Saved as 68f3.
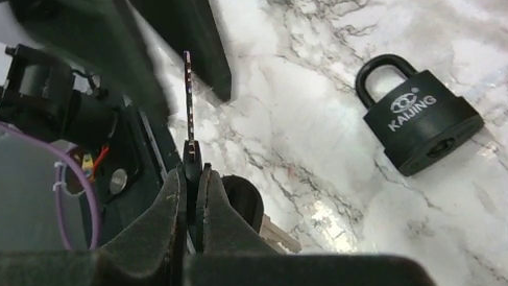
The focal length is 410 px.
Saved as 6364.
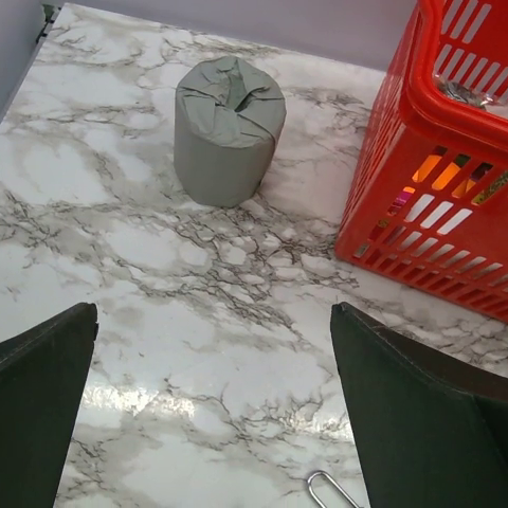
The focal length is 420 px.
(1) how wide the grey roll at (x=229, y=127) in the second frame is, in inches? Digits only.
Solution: 4.0
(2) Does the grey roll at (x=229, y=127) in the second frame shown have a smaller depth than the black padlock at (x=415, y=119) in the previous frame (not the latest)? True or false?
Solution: false
